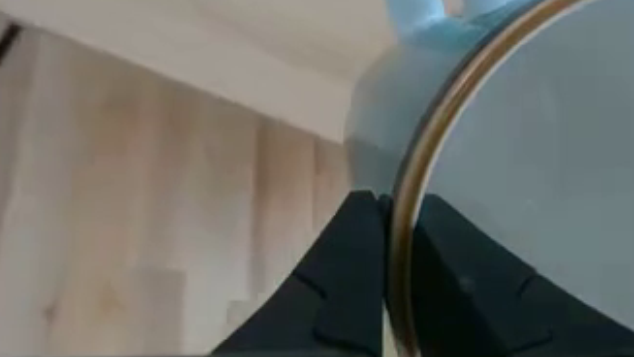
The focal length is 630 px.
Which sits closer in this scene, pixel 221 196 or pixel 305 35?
pixel 305 35

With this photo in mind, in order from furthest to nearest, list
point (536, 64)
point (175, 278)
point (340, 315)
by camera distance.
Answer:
point (175, 278)
point (536, 64)
point (340, 315)

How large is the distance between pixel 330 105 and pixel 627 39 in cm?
23.8

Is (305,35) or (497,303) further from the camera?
(305,35)

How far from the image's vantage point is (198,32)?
0.34 meters

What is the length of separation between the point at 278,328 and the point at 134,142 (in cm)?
44.1

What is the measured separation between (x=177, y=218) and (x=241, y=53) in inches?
6.73

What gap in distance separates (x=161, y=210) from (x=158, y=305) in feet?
0.22

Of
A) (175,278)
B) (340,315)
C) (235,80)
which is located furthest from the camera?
(175,278)

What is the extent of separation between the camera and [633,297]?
11.3cm

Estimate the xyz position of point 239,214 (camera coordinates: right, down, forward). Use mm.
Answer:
(-56, 25, 467)

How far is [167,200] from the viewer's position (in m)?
0.47

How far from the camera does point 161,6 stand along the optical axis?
34.7 centimetres

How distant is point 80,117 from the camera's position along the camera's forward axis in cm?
48.8

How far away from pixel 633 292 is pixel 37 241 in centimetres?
43.6

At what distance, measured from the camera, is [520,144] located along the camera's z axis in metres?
0.10

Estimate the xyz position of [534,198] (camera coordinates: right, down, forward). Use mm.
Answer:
(38, 3, 108)

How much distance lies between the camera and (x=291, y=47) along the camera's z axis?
33.9 cm

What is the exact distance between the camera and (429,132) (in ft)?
0.30

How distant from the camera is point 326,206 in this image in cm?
46.7

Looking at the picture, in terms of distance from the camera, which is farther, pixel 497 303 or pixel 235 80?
pixel 235 80

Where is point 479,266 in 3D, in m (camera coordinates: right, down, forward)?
(0.020, 0.011, 0.078)

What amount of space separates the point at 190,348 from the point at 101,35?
8.65 inches
